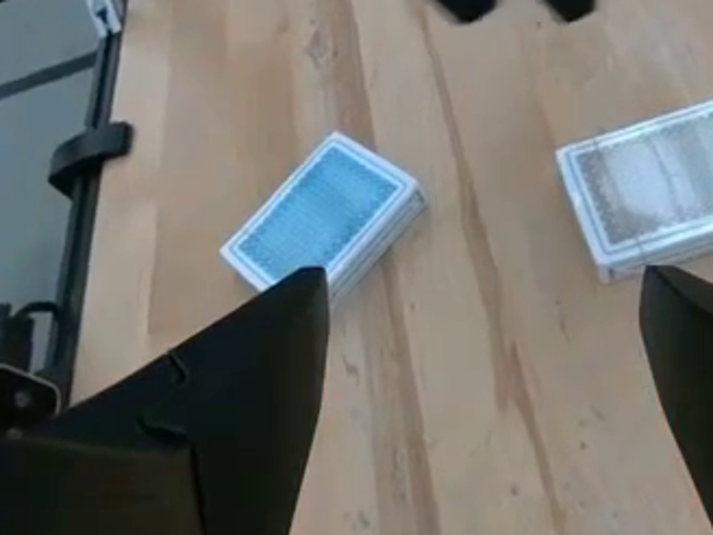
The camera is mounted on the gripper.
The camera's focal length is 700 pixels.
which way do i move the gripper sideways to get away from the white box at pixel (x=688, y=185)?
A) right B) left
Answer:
B)
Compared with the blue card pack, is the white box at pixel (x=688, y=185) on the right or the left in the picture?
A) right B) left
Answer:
A)
